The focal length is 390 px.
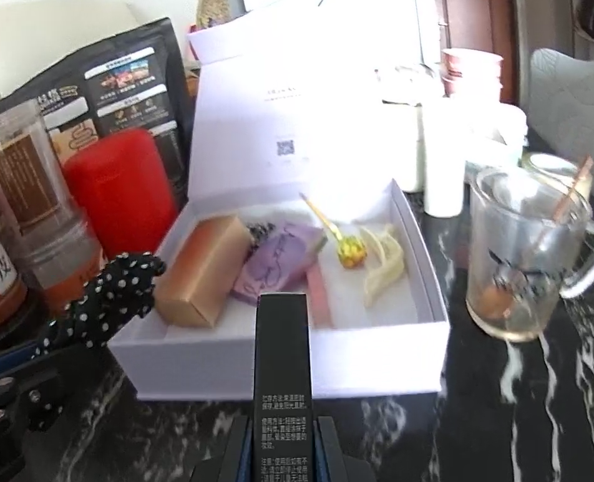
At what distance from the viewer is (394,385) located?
230mm

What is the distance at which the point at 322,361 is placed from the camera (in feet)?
0.729

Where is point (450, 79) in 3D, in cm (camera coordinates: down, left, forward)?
(-24.0, -21.5, 48.6)

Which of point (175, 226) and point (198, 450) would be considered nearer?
point (198, 450)

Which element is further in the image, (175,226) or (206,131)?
(206,131)

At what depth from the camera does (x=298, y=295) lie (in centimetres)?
13.9

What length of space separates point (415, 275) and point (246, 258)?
15.1 cm

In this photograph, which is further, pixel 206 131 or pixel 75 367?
pixel 206 131

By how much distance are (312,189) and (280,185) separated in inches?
1.33

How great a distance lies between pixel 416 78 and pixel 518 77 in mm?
3578

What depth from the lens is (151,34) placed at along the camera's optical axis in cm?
39.8

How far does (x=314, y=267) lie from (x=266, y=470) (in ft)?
0.830

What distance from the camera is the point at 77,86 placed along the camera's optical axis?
0.383 meters

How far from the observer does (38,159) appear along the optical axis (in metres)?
0.264

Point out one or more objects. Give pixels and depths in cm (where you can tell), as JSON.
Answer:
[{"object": "glass mug", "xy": [521, 256]}, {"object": "black marble table", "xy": [571, 431], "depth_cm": 17.9}]

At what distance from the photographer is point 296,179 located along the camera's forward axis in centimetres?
39.9

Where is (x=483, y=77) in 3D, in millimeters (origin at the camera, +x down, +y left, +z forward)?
(-240, -254, 457)

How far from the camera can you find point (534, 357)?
236 mm
